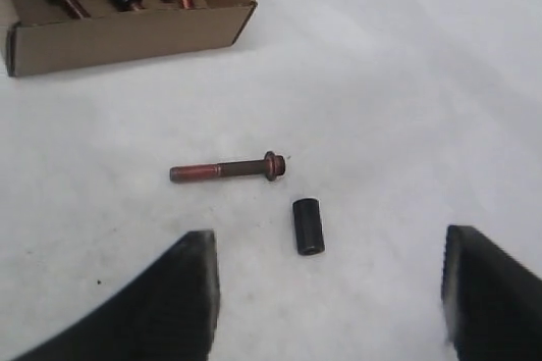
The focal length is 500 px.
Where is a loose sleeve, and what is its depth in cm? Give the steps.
Pixel: (310, 226)
Opposite edges: (304, 198), (311, 254)
Size in pixels = √((311 - 304)² + (254 - 198)²) = 56 px
True size ≈ 3.6 cm
Distance = focal length · true size / size in pixels = 500 · 3.6 / 56 = 32.1 cm
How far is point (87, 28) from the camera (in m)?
0.273
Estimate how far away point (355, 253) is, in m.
0.346
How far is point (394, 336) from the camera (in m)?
0.330
